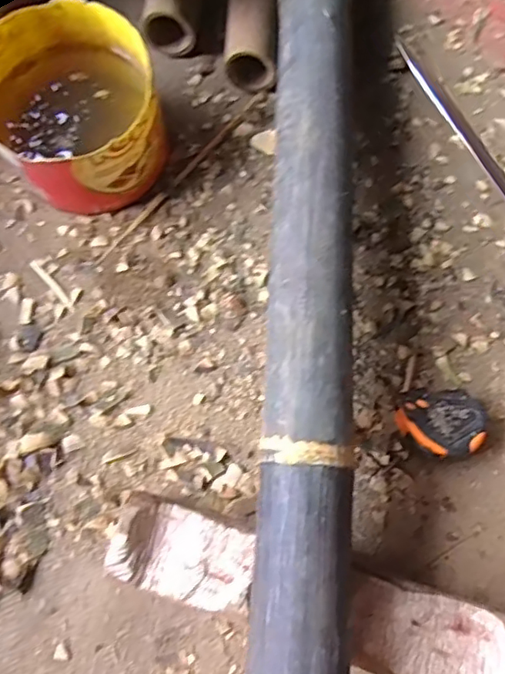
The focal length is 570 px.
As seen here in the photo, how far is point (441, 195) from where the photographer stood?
0.545 meters

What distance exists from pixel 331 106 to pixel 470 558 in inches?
15.38

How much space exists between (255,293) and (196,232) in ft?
0.273

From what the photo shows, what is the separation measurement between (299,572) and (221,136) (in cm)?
40.9

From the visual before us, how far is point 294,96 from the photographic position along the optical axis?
1.582 feet

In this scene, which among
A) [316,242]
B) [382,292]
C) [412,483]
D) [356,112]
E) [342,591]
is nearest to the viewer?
[342,591]

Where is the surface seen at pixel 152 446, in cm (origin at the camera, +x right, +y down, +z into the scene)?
(-8.4, 9.3, 49.2)

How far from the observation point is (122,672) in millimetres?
449

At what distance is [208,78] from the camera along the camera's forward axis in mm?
585

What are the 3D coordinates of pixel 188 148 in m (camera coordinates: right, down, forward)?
(-0.061, -0.184, 0.567)

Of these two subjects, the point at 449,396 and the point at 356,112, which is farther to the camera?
the point at 356,112

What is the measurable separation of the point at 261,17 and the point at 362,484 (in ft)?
1.437

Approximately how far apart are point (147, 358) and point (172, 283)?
0.239 ft

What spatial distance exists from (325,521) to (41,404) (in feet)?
0.882

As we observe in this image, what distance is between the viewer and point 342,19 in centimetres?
50.5

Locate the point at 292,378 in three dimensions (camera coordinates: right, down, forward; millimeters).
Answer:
(29, 29, 401)

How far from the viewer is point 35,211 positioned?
55.5cm

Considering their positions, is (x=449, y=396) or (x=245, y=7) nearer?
(x=449, y=396)

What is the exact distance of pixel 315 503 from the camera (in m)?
0.371

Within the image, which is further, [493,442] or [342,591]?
[493,442]

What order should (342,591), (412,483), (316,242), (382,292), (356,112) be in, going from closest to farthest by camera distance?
(342,591), (316,242), (412,483), (382,292), (356,112)

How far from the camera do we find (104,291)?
0.532 metres

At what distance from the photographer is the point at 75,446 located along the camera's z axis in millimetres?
492
